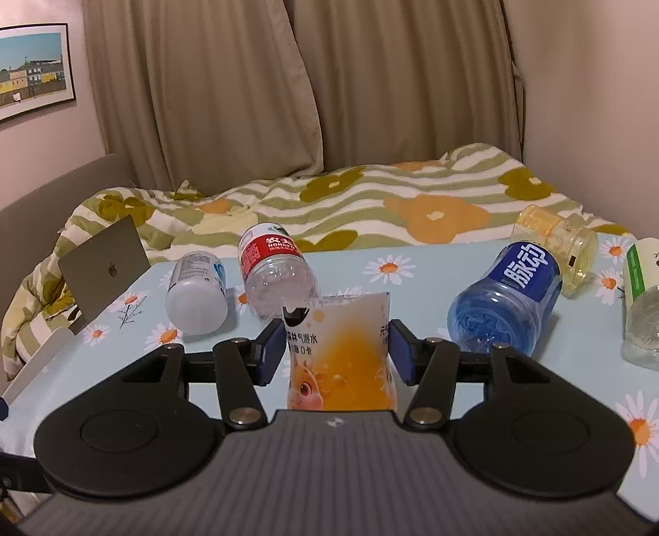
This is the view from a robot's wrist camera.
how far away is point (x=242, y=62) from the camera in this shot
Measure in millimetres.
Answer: About 1156 mm.
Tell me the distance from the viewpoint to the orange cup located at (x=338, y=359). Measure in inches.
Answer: That's 4.6 in.
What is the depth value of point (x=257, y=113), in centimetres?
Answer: Depth: 127.8 cm.
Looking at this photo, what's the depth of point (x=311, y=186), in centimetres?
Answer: 119.7 cm or so.
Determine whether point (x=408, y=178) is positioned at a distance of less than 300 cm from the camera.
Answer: yes
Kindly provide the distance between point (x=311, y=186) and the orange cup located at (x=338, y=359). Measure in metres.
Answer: Around 1.126 m, point to point.
